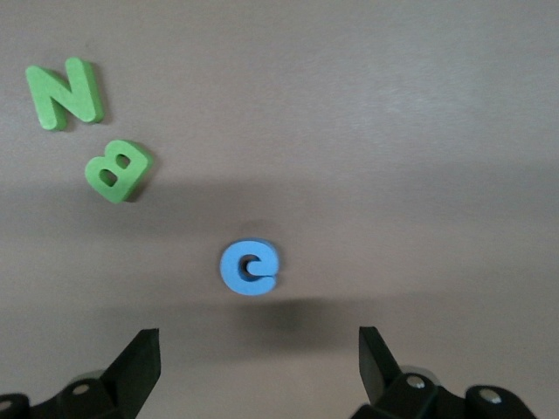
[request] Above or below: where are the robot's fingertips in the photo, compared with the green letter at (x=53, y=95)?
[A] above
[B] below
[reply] B
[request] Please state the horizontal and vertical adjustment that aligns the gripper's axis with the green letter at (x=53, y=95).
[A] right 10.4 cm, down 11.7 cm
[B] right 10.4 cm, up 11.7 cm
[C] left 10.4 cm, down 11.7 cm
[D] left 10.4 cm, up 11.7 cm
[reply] D
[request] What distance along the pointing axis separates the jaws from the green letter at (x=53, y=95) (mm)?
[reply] 19 mm
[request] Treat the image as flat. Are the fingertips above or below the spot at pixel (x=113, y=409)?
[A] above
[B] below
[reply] A
